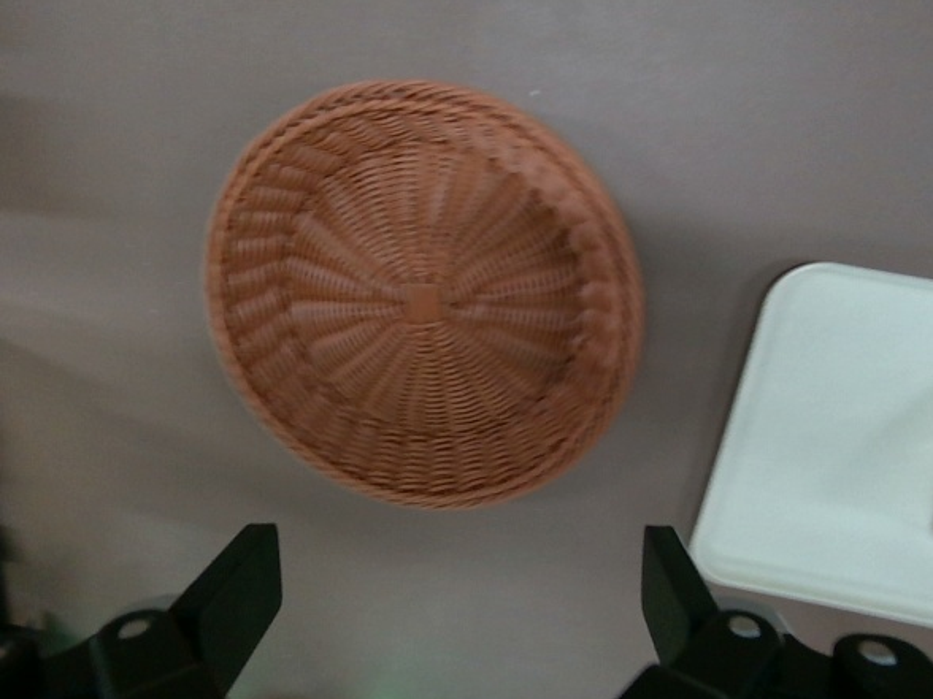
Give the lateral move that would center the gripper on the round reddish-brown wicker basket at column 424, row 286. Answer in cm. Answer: left: 4.9
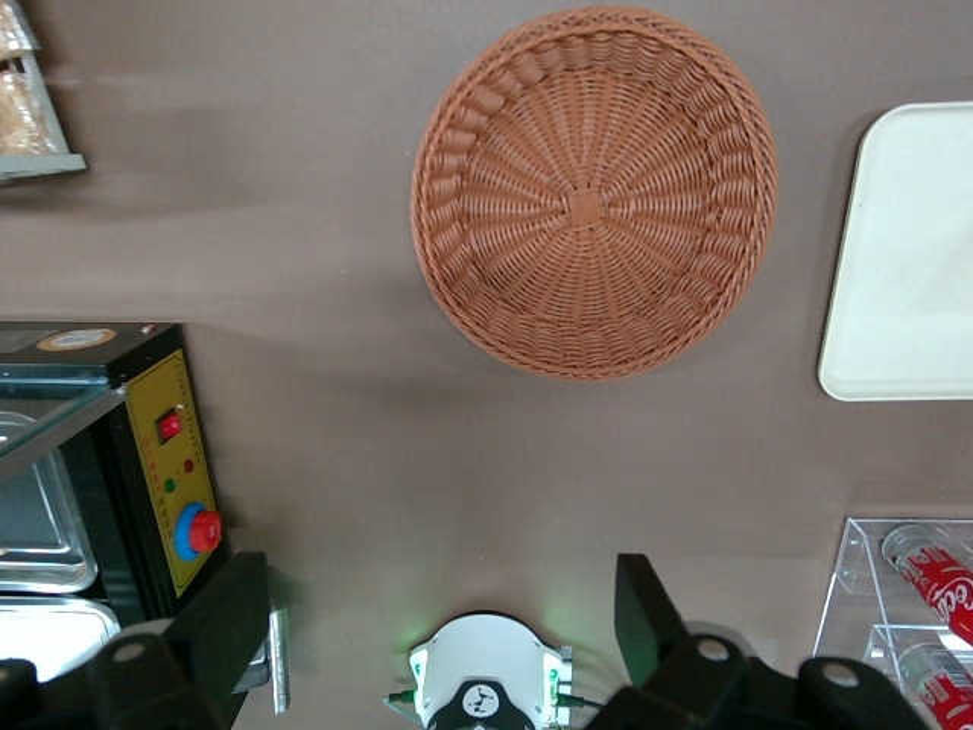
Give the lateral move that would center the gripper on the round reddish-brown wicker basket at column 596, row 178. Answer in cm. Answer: right: 10.6
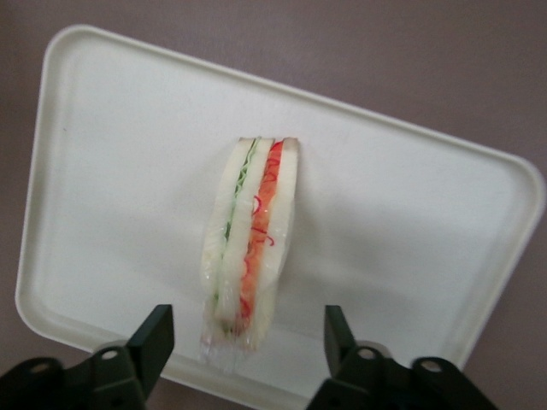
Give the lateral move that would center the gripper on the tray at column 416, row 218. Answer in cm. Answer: right: 12.0
